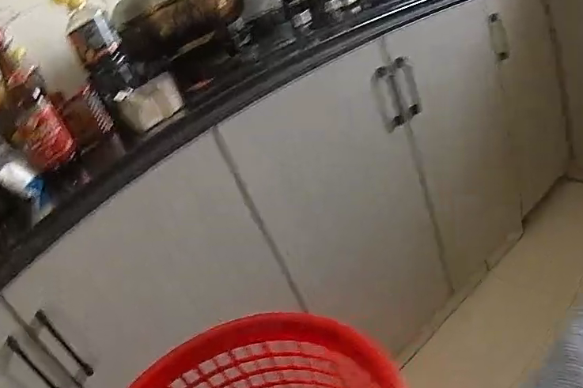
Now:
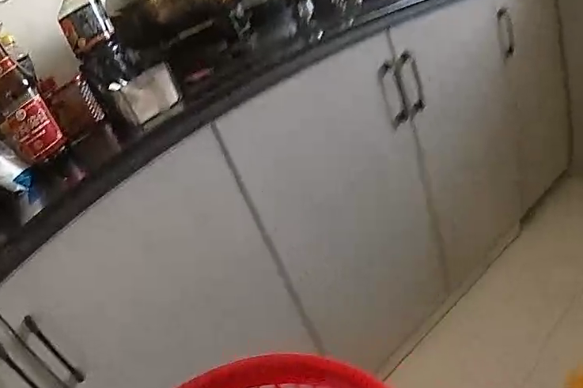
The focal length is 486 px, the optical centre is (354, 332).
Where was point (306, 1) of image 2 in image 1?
[304, 13]
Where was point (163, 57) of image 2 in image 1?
[166, 68]
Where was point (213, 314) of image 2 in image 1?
[218, 311]
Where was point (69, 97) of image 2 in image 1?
[78, 108]
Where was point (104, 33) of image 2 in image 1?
[110, 46]
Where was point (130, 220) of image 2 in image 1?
[136, 220]
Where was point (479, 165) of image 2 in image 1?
[477, 167]
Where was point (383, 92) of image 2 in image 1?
[378, 97]
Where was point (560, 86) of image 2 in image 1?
[555, 88]
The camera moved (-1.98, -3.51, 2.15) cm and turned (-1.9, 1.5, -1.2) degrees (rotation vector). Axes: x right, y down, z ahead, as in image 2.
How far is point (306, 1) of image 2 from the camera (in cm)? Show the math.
In image 1: (304, 13)
Lens distortion: too large to triangulate
Estimated depth ~ 77.0 cm
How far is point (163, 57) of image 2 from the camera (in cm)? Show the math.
In image 1: (166, 68)
Lens distortion: too large to triangulate
Estimated depth ~ 78.9 cm
